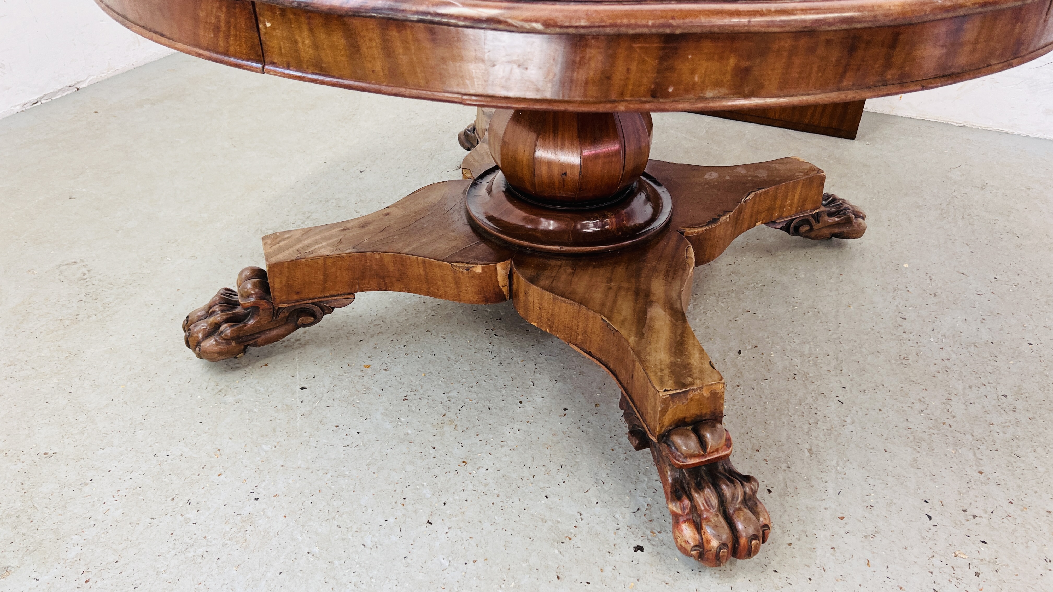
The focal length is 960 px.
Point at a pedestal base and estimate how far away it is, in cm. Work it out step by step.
Pixel: (563, 308)
Edges: (247, 271), (858, 234)
Size in pixels = sqrt((858 - 247)^2 + (271 - 234)^2) = 612 px
True size: about 75.2 cm
Depth = focal length * true size / size in pixels = 960 * 75.2 / 612 = 118.0 cm
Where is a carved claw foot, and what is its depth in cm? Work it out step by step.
Pixel: (705, 492)
Edges: (624, 401), (747, 557)
Size in pixels = sqrt((747 - 624)^2 + (557 - 401)^2) = 199 px
True size: about 20.3 cm
Depth = focal length * true size / size in pixels = 960 * 20.3 / 199 = 97.9 cm
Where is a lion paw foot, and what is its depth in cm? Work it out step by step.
Pixel: (246, 318)
Edges: (183, 333), (352, 297)
Size in pixels = sqrt((352 - 183)^2 + (333 - 297)^2) = 173 px
True size: about 22.3 cm
Depth = focal length * true size / size in pixels = 960 * 22.3 / 173 = 123.7 cm
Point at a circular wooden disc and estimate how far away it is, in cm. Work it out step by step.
Pixel: (569, 221)
Edges: (468, 211), (668, 221)
Size in pixels = sqrt((668 - 468)^2 + (221 - 211)^2) = 200 px
True size: about 25.3 cm
Depth = focal length * true size / size in pixels = 960 * 25.3 / 200 = 121.4 cm
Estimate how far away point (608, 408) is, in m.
1.191
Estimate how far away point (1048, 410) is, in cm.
118.2
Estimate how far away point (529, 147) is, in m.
1.161
